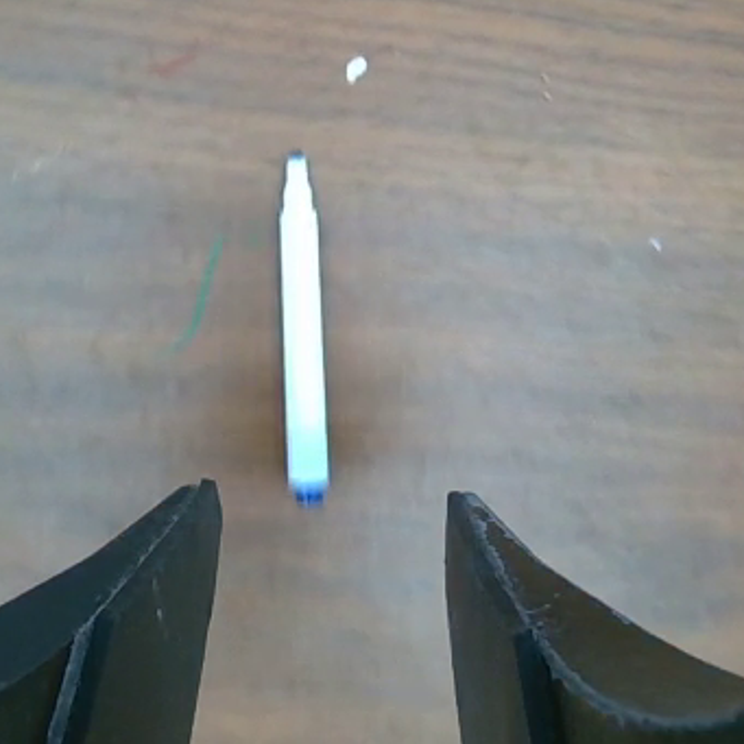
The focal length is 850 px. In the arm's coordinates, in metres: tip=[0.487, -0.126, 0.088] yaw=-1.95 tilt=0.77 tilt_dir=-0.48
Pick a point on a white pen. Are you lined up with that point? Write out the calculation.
White pen: pixel (302, 297)
Going straight down, the gripper lands at: (315, 451)
Offset right in the image ≈ -0.003 m
Offset up in the image ≈ 0.038 m
Image right, in the arm's axes = (cos(yaw), sin(yaw)) = (cos(-1.95), sin(-1.95)) = (-0.370, -0.929)
Image up, in the arm's axes = (-sin(yaw), cos(yaw)) = (0.929, -0.370)
Move = offset right * image right + offset up * image up = -0.003 * (-0.370, -0.929) + 0.038 * (0.929, -0.370) = (0.036, -0.011) m
New position = tip + move = (0.487, -0.126) + (0.036, -0.011) = (0.523, -0.137) m
Distance to move = sqrt(0.036^2 + (-0.011)^2) = 0.038 m
Lined up (within 0.02 m)? 0.038 >= 0.02, so no
